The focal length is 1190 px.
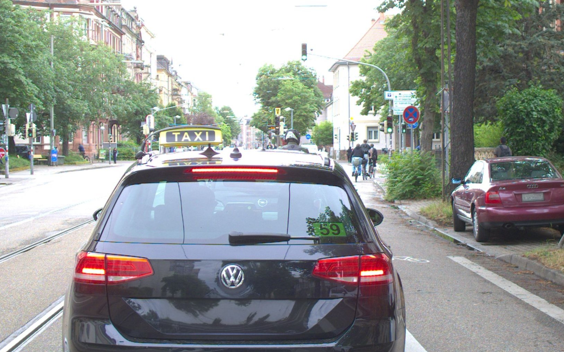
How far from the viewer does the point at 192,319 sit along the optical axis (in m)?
5.58

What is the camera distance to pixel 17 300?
1170 cm

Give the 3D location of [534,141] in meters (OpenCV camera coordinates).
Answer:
(7.91, -1.08, 37.14)

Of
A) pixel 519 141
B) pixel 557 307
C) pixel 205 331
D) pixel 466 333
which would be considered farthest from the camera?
pixel 519 141

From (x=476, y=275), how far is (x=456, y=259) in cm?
212

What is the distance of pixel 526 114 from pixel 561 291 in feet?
80.4

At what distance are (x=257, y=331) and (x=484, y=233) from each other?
1508 cm

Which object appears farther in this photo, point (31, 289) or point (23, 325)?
point (31, 289)

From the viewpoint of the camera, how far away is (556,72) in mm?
40808

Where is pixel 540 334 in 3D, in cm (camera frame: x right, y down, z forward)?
(220, 134, 1012)

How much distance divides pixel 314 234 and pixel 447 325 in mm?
5017

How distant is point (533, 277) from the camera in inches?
583

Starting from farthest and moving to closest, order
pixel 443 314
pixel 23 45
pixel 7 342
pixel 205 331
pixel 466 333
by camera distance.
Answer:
pixel 23 45, pixel 443 314, pixel 466 333, pixel 7 342, pixel 205 331

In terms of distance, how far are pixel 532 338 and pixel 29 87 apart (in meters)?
69.8

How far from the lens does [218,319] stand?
5.59 m

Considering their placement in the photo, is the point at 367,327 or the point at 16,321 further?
the point at 16,321

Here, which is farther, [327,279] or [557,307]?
[557,307]

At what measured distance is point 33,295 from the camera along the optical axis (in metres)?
12.1

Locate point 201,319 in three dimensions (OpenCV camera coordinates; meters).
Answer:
(-0.38, 0.67, 5.60)

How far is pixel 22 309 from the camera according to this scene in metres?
11.0

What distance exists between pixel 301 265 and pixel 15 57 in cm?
7278

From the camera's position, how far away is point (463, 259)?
1707 centimetres

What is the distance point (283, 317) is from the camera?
557 centimetres
